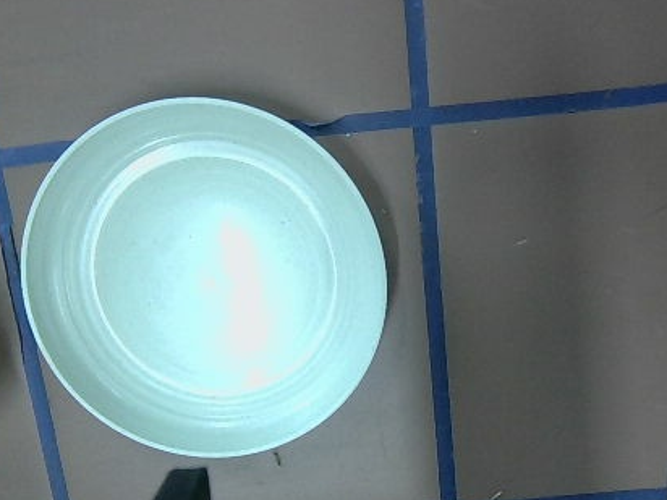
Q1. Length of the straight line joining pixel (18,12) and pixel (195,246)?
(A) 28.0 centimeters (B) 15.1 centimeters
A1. B

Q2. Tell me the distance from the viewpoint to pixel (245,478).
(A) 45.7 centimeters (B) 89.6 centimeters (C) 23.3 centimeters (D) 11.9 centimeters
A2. A

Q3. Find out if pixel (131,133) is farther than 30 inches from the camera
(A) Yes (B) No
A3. B

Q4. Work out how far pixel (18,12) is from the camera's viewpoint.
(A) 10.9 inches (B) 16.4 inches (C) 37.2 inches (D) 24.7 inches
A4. B

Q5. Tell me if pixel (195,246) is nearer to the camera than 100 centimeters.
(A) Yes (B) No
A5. A

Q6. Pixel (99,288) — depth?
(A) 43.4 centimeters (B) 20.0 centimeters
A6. A

